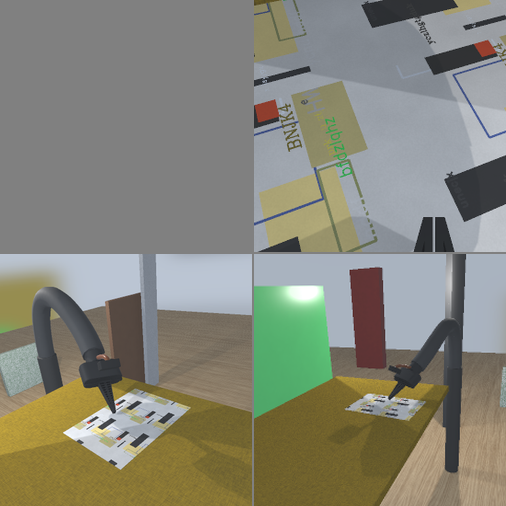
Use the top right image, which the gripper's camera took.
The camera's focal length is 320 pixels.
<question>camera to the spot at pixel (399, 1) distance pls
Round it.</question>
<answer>roughly 19 cm</answer>
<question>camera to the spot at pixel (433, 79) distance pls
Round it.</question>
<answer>roughly 16 cm</answer>
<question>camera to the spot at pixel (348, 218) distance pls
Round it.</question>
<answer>roughly 13 cm</answer>
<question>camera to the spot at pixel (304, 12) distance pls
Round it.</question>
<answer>roughly 19 cm</answer>
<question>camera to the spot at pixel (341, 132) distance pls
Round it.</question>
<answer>roughly 15 cm</answer>
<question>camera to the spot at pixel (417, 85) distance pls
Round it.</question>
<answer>roughly 16 cm</answer>
